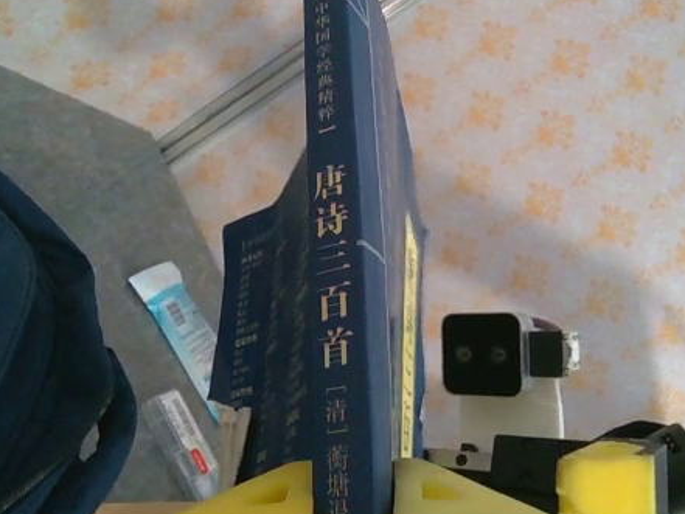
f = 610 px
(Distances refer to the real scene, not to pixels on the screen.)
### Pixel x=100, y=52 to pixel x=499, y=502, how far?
Approx. 709 mm

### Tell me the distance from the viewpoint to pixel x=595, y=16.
Approx. 757 mm

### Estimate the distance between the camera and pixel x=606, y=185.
Approx. 746 mm

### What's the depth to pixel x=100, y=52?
Approx. 673 mm

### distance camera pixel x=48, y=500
Approx. 301 mm

